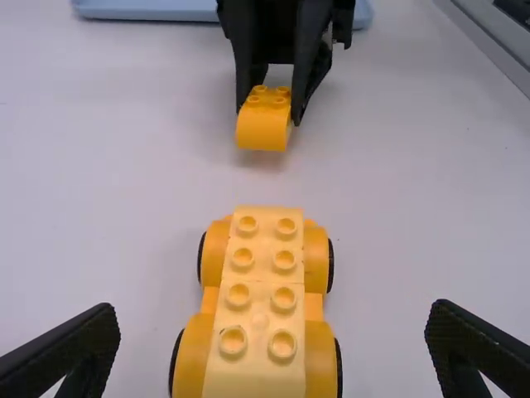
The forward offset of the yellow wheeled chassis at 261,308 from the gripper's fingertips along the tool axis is 0.016 meters.
